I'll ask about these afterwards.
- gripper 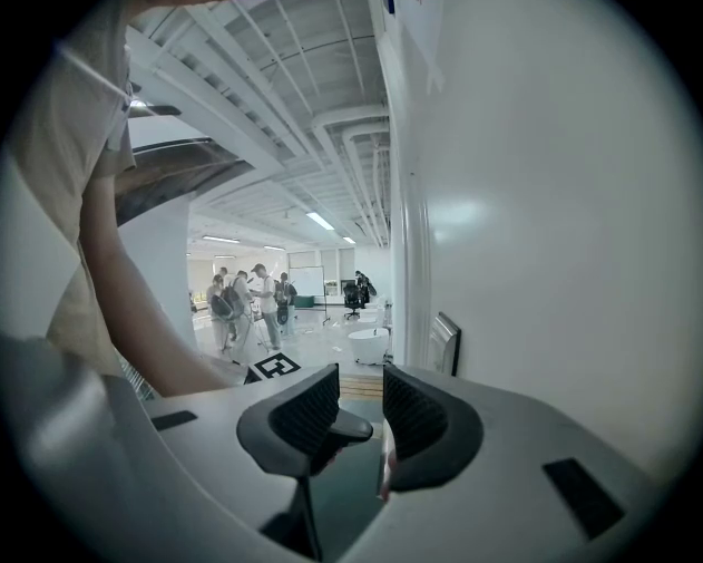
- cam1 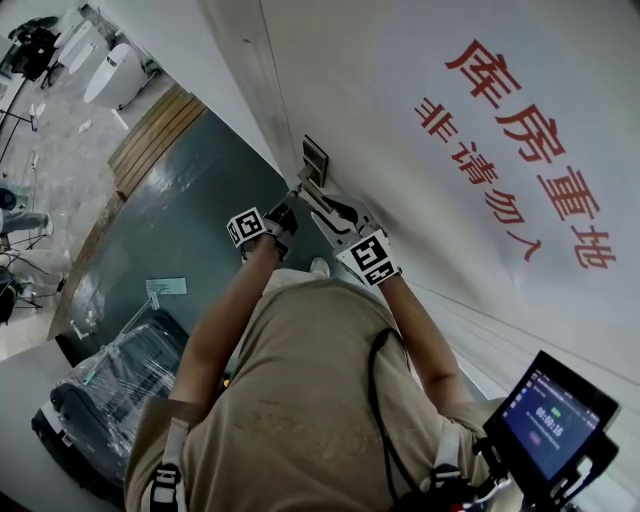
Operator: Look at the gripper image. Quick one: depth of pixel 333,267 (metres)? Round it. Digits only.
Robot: 4.7
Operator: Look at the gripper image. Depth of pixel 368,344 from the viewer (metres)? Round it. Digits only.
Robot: 2.5
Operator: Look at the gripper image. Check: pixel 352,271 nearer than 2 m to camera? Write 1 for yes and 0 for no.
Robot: 0
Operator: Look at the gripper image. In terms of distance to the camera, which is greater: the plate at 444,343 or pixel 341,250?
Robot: pixel 341,250
